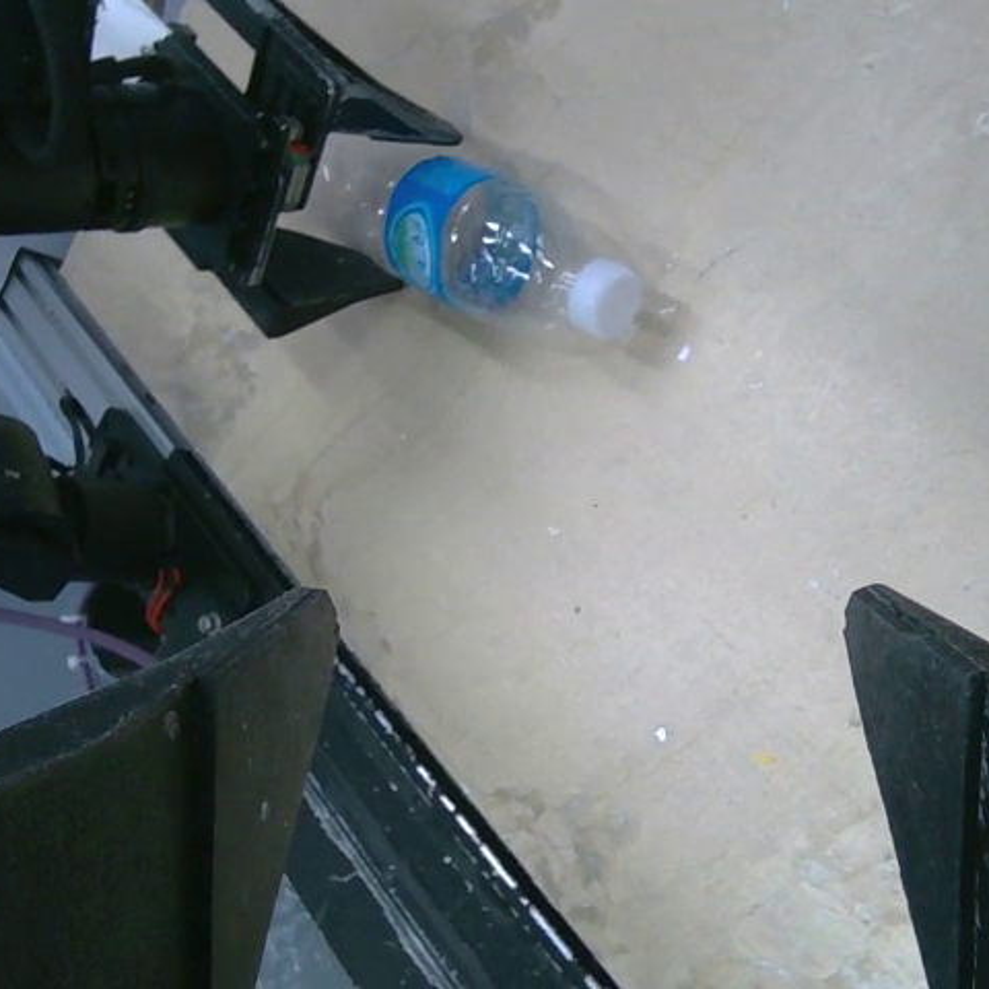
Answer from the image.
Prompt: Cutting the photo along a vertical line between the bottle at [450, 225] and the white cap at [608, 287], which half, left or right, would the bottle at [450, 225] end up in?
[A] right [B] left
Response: B

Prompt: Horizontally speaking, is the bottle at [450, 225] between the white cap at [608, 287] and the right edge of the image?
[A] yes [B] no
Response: B

